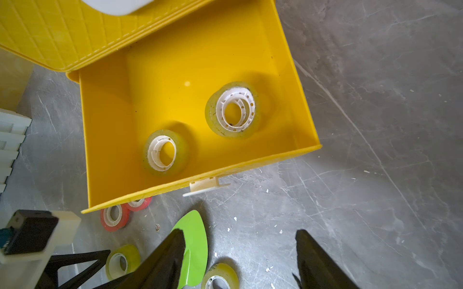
am I lined up on the smaller stored roll located at x=183, y=149 to within 0.026 m No
What move in the gripper's own frame would carry the fingertips to the bigger stored roll located at x=212, y=117 (metres)? left by 0.024, up by 0.038, forward by 0.094
What is the remaining forward travel for the fingers to reach the smaller stored roll located at x=183, y=149 (metres)? Digits only. 0.092
